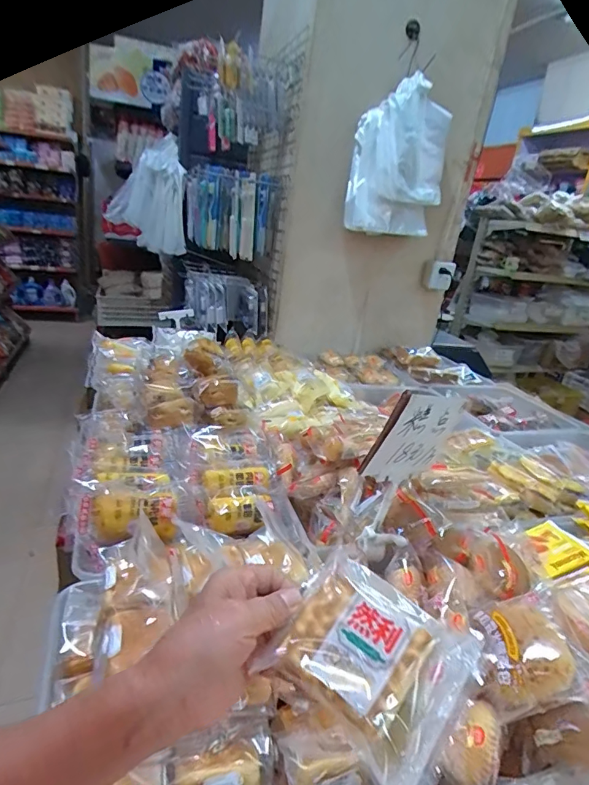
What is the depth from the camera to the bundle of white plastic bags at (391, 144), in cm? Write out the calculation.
Opposite edges: (417, 70), (395, 235)
Actual size across the line of sight ≈ 31.5 cm
Size in pixels = sqrt((417 - 395)^2 + (235 - 70)^2) = 166 px
Focal length ≈ 470 px
Depth = focal length * actual size / size in pixels = 470 * 31.5 / 166 = 89.2 cm
